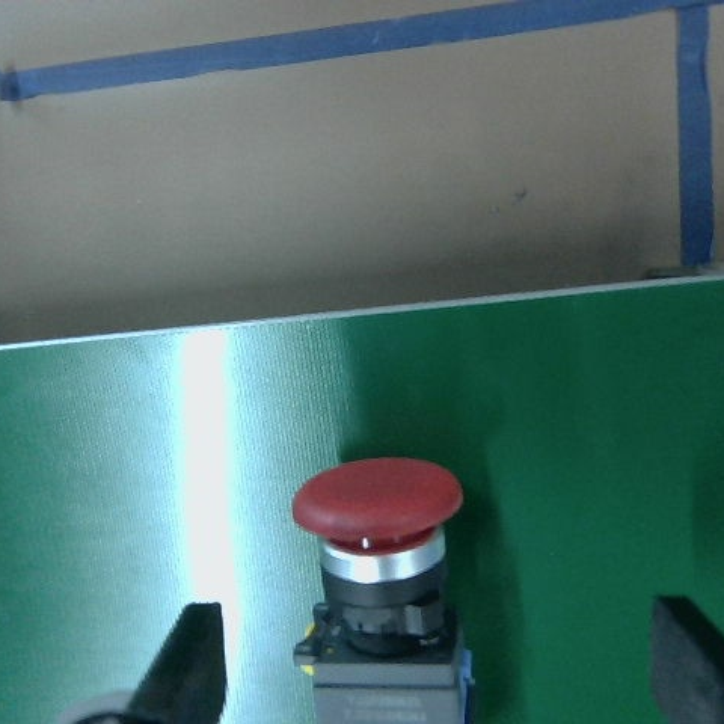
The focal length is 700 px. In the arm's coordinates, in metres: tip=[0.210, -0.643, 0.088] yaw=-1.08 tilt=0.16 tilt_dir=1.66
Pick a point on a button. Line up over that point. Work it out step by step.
Button: pixel (380, 558)
Going straight down, the gripper lands at: (433, 612)
Gap right in the image ≈ -0.011 m
Gap up in the image ≈ 0.014 m
Image right, in the arm's axes = (cos(yaw), sin(yaw)) = (cos(-1.08), sin(-1.08)) = (0.471, -0.882)
Image up, in the arm's axes = (-sin(yaw), cos(yaw)) = (0.882, 0.471)
Move = gap right × image right + gap up × image up = -0.011 × (0.471, -0.882) + 0.014 × (0.882, 0.471) = (0.007, 0.016) m
New position = tip + move = (0.210, -0.643) + (0.007, 0.016) = (0.217, -0.627) m
Length of the move = √(0.007² + 0.016²) = 0.017 m
Lined up before moving (within 0.02 m)? 0.017 < 0.02, so yes
